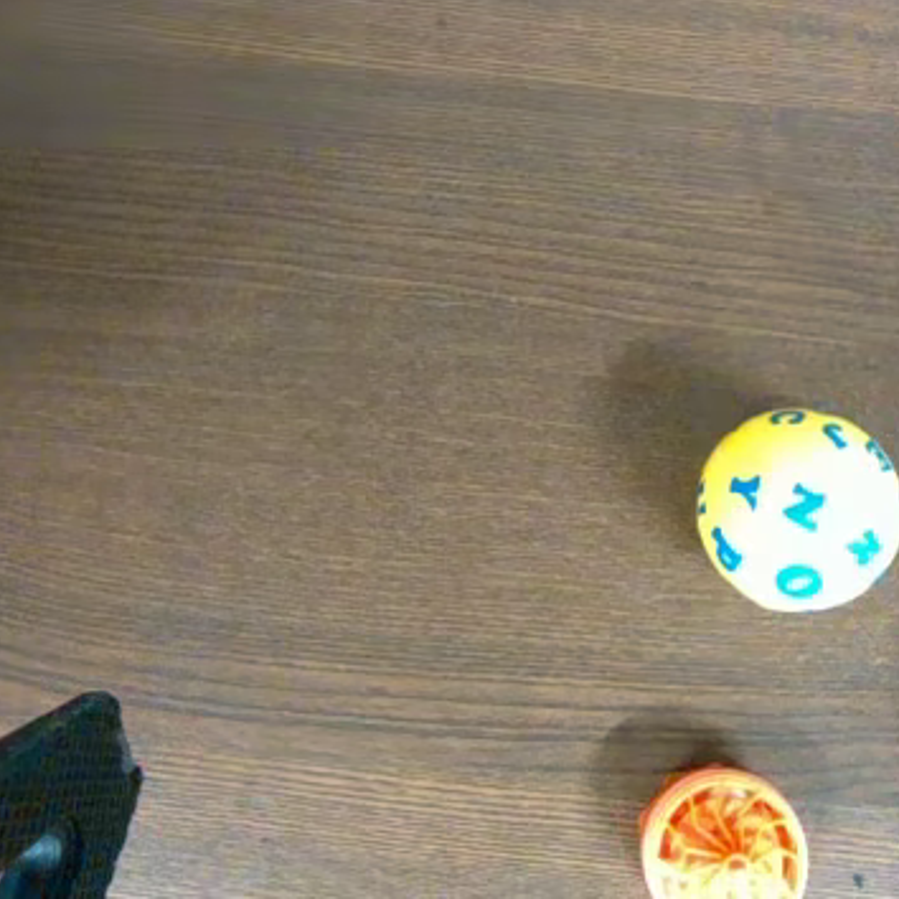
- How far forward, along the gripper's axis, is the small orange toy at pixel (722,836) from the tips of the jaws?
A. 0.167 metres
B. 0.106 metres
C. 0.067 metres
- B.
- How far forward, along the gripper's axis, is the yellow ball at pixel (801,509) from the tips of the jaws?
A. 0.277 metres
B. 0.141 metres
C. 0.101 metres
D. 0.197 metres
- B.
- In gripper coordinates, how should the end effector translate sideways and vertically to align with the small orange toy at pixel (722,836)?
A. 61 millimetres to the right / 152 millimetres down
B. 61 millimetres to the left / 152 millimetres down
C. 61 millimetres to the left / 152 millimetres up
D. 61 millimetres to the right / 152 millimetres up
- A.
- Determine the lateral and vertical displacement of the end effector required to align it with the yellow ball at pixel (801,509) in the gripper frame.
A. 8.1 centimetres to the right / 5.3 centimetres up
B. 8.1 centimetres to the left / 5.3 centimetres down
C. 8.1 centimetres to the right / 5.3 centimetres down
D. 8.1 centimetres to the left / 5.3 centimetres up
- C.
